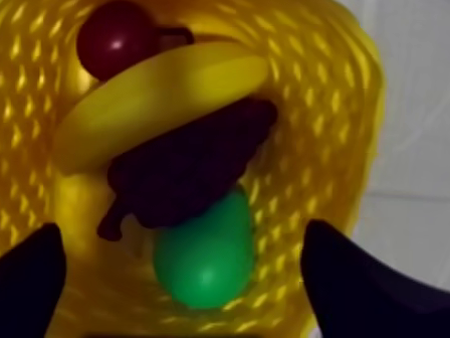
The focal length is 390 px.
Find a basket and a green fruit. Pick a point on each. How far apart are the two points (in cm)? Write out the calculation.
Basket: at (245, 1), depth ≈ 18.8 cm
Green fruit: at (203, 259), depth ≈ 22.0 cm
Offset in the image plane ≈ 14.0 cm
Depth offset = 22.0 − 18.8 = 3.2 cm
Straight-line distance = √(offset in the image plane² + depth offset²) = √(14.0² + 3.2²) = 14.4 cm
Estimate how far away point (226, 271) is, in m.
0.22
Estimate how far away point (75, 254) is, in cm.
25.2
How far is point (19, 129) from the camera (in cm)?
17.8
